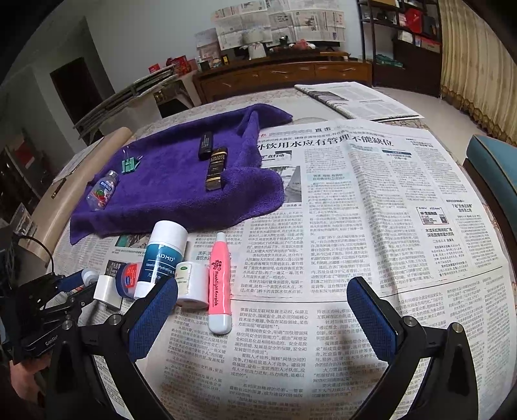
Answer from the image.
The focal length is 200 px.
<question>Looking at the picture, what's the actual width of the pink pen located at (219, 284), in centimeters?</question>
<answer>1.7</answer>
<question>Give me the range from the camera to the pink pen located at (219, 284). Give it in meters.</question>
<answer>0.146</answer>
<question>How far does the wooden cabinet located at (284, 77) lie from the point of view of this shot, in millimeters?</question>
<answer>1587</answer>
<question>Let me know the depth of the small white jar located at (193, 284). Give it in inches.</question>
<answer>5.3</answer>
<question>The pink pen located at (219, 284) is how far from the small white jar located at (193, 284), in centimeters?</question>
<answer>2.1</answer>
